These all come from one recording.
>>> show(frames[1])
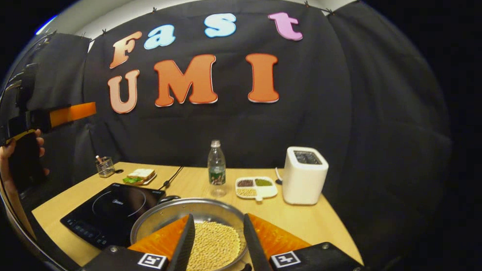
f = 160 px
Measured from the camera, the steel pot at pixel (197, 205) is 40.9 cm away.
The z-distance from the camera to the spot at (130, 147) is 76.5 cm.
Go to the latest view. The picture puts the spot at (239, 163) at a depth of 82.7 cm.
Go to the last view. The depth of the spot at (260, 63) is 73.8 cm.
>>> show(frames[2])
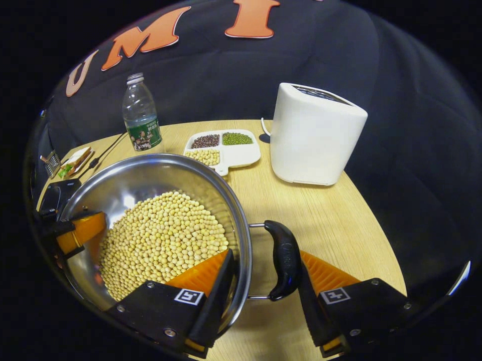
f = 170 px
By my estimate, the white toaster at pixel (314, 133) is 20.1 cm from the camera.
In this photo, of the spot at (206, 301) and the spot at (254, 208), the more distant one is the spot at (254, 208).
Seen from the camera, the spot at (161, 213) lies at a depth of 20.0 cm.
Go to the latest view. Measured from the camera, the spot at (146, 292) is 5.5 cm away.
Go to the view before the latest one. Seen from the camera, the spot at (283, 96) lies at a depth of 76.8 cm.
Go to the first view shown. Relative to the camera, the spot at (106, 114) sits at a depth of 71.9 cm.
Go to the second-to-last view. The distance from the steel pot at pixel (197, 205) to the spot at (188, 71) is 71.5 cm.
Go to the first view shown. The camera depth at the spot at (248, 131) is 79.9 cm.
